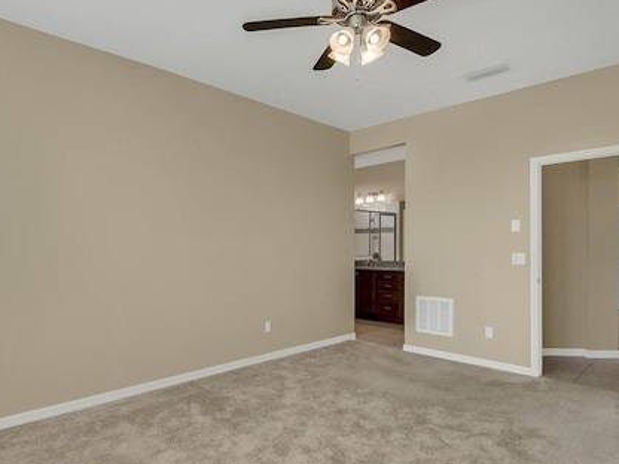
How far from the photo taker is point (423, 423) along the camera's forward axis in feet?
9.59

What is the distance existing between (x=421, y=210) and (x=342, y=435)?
307 cm

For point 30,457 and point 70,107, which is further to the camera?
point 70,107

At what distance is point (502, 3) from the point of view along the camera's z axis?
2855 mm

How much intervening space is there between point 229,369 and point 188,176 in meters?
1.99

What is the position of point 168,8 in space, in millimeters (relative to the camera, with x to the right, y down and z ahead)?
(-954, -1492, 2720)

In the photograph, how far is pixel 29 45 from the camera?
2850mm

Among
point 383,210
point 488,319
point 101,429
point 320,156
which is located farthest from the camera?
point 383,210

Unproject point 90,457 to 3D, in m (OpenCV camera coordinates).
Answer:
(-1.32, 1.36, 2.26)

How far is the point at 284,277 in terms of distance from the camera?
4.74m

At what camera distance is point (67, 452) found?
90.4 inches

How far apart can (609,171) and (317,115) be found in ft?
11.1

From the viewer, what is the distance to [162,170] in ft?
11.8

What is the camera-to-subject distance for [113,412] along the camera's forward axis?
9.54ft

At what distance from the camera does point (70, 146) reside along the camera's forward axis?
3012 mm

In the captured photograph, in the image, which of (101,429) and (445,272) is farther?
(445,272)

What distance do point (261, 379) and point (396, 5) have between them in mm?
3152

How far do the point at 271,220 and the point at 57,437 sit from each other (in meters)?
2.88

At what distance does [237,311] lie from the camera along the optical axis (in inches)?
165

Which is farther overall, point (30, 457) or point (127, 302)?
point (127, 302)

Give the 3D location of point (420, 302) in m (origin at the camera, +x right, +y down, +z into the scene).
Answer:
(1.30, 0.86, 4.98)

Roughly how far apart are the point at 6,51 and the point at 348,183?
4031 millimetres

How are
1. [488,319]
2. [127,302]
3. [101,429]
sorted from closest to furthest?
[101,429], [127,302], [488,319]
